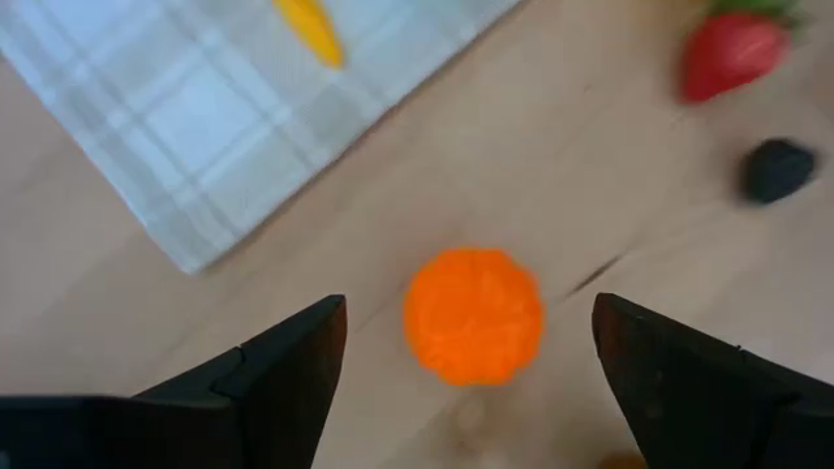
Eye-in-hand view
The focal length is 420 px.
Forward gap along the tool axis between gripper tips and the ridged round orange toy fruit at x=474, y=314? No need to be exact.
0.02 meters
